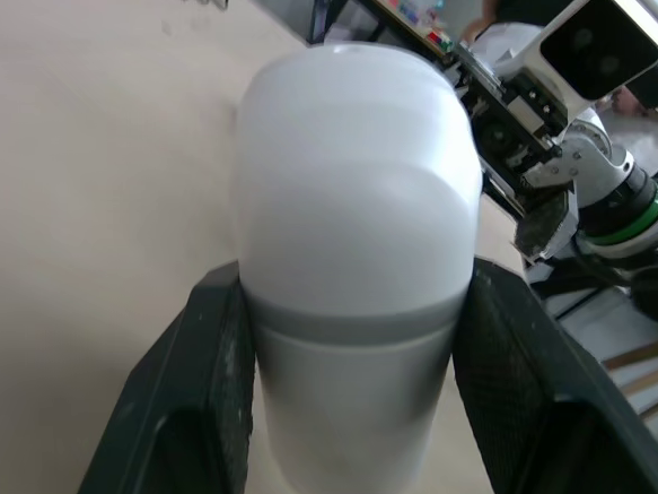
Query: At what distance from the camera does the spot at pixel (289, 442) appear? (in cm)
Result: About 9.3 centimeters from the camera.
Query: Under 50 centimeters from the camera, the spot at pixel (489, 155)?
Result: Yes.
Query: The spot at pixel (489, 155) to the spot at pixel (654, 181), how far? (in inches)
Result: Estimated: 5.9 inches.
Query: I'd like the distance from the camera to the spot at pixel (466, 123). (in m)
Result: That's 0.084 meters.
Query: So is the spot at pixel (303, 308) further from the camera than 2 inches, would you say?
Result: Yes.
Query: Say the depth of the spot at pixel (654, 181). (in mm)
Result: Estimated at 295 millimeters.
